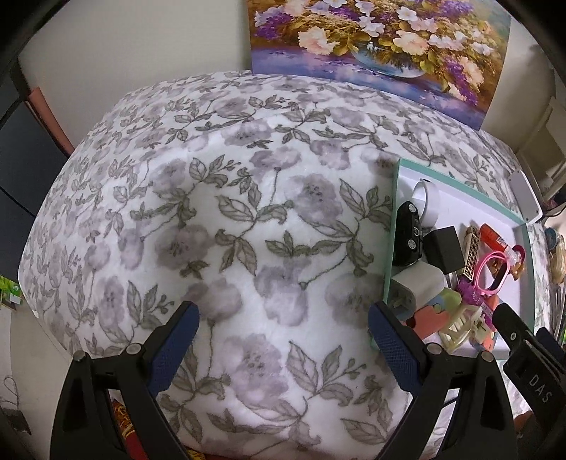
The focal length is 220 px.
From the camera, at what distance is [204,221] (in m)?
0.247

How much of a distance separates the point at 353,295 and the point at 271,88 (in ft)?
1.372

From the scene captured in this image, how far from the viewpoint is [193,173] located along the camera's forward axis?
279 mm

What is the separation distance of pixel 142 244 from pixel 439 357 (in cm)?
30.3

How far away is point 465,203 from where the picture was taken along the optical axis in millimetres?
240

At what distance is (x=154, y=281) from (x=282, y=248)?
15.4 centimetres

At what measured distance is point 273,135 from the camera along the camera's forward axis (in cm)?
30.1

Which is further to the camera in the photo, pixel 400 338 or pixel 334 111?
pixel 334 111

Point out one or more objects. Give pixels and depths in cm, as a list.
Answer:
- tray [391,247]: 19.5 cm

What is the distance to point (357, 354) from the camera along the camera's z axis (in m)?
0.182

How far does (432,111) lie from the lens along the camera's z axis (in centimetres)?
33.9

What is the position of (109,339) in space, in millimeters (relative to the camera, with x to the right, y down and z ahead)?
(-217, 121, 189)

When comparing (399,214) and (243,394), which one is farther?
(399,214)

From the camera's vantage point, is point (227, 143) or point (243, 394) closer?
point (243, 394)

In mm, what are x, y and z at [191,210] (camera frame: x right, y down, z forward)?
(-114, -41, 254)

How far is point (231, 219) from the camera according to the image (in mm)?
245

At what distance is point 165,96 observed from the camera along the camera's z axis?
0.404 m

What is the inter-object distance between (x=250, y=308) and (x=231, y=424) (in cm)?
12.7
